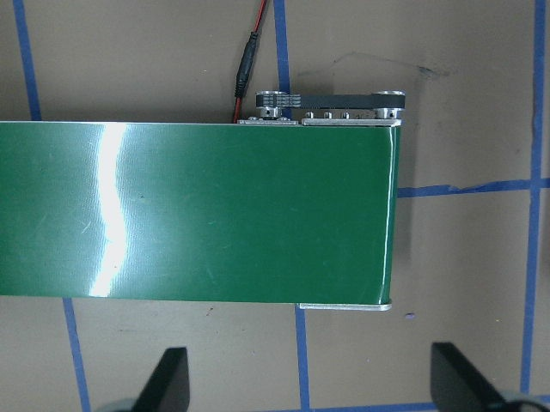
### Check whether the distance from the camera to the spot at (305, 251) is below 80 centimetres. Reply YES or NO.
YES

### Let me know whether the spot at (300, 105) is farther from the camera than 10 centimetres. Reply YES or NO.
YES

### Distance of the spot at (30, 335) from the lens (centimetres)? Round it.
43 centimetres

### How far is the spot at (114, 216) from me, looking through this camera (centimetres)? Round it.
33 centimetres

### Figure out whether the spot at (251, 304) or the spot at (266, 226) is nearer the camera.
The spot at (266, 226)

### Give me the depth of the spot at (424, 82). Give it in centimetres. Round it.
37 centimetres

